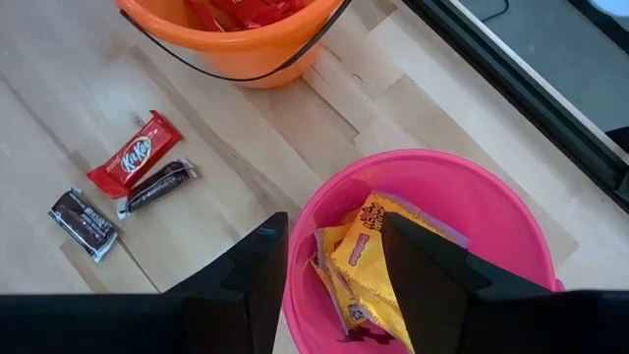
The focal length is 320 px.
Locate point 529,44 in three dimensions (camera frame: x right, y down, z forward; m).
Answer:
(0.823, -0.495, 1.206)

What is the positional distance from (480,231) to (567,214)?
0.142 metres

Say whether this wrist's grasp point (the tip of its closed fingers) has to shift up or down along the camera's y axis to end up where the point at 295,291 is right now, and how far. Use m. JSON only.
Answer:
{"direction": "down", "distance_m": 0.049}

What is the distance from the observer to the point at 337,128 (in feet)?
0.996

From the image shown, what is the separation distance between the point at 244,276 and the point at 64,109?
1.141ft

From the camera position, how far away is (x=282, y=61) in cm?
22.0

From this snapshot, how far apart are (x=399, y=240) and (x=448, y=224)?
0.165 meters

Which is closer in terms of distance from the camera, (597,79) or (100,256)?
(100,256)

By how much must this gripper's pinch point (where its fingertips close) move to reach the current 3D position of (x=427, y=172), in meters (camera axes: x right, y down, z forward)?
(0.060, -0.020, 0.090)

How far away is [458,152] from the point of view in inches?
11.76

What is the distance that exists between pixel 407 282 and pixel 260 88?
24.9 cm

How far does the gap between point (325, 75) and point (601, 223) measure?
288 millimetres

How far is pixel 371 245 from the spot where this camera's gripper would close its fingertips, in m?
0.130

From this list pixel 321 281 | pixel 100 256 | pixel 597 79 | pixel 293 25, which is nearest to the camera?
pixel 293 25

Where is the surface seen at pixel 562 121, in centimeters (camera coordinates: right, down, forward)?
(22.7, -4.8, 28.8)

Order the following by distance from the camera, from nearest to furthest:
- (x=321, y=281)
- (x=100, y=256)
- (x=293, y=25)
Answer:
(x=293, y=25) < (x=321, y=281) < (x=100, y=256)

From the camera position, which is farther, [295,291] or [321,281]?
[321,281]

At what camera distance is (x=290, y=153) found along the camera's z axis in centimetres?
30.1

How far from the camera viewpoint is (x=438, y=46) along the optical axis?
0.315 m

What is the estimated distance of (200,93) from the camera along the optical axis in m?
0.311

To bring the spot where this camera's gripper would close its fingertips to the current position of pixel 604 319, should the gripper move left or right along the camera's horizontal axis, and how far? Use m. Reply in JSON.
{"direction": "right", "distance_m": 0.023}

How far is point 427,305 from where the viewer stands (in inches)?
3.02

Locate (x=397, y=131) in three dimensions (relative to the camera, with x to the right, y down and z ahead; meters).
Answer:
(0.080, -0.041, 0.303)

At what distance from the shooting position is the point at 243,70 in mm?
214

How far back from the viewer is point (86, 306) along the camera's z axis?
0.034 m

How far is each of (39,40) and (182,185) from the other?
0.215 metres

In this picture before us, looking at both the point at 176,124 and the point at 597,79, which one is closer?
the point at 176,124
